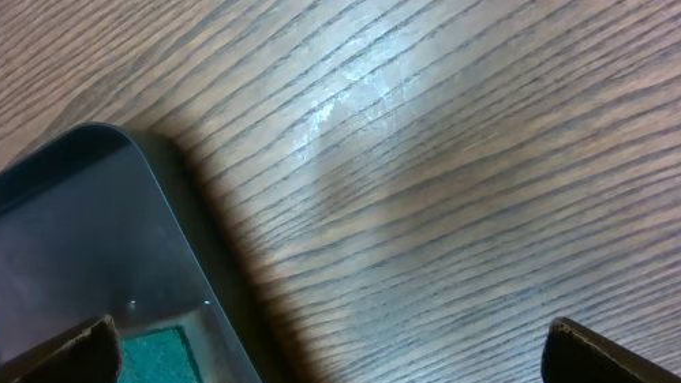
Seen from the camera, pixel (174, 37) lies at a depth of 0.212 meters.
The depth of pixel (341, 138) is 0.210 meters.
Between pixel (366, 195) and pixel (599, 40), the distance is 0.120 meters.
